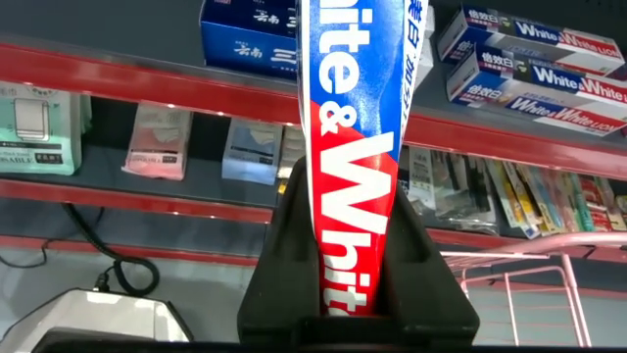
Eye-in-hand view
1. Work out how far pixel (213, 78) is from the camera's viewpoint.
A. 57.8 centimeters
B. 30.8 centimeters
B.
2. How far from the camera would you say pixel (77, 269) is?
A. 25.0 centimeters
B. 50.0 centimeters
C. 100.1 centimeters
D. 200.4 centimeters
C.
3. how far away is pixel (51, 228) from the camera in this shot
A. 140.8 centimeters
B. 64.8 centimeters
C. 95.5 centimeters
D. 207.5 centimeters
C.
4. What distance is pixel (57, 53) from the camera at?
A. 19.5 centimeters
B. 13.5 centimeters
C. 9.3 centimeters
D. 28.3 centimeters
D.
